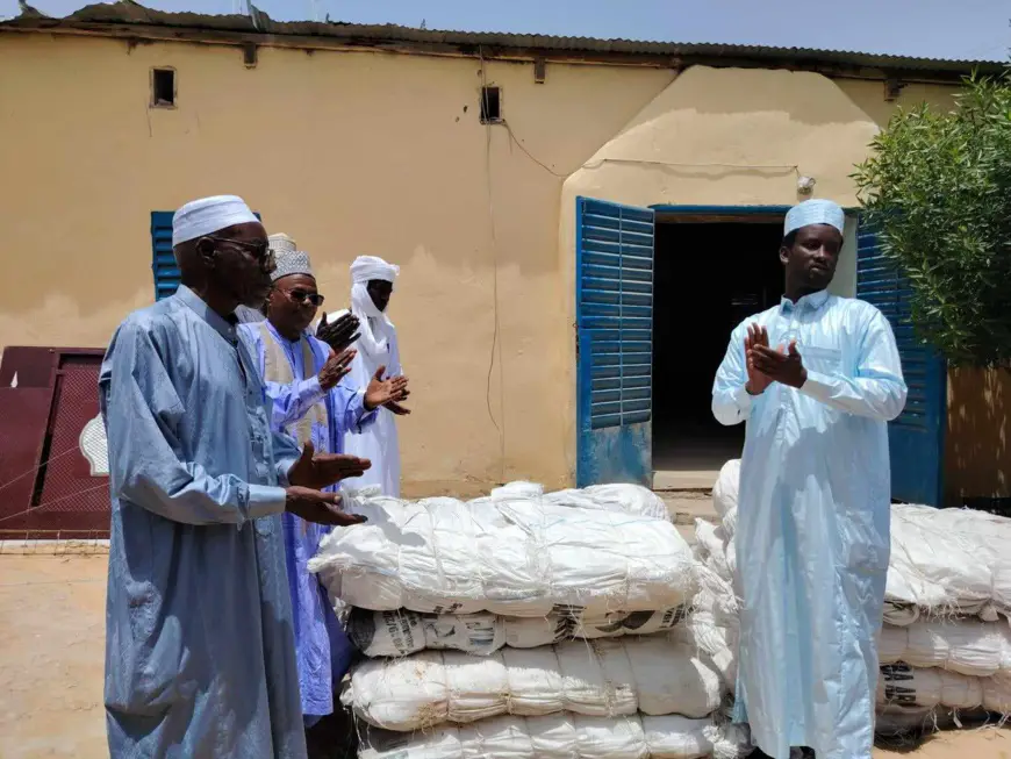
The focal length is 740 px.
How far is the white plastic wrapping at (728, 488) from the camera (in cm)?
345.2
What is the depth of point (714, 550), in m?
3.500
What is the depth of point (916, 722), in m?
2.822
